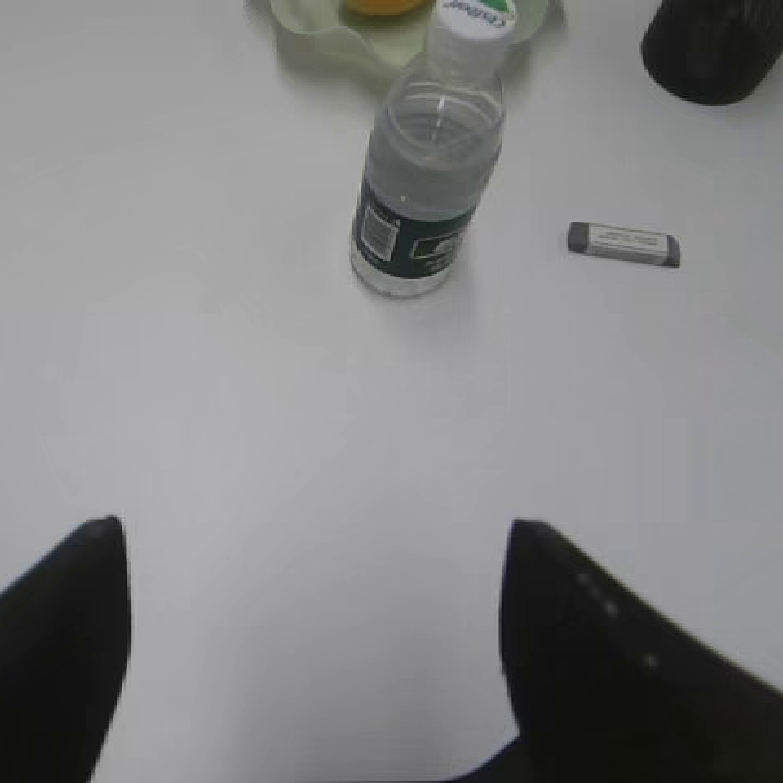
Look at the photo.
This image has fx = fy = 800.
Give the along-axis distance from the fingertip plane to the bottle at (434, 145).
~25.1 cm.
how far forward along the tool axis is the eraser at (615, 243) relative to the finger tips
~34.7 cm.
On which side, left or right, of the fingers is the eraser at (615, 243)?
Right.
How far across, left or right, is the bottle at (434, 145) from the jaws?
5.5 cm right.
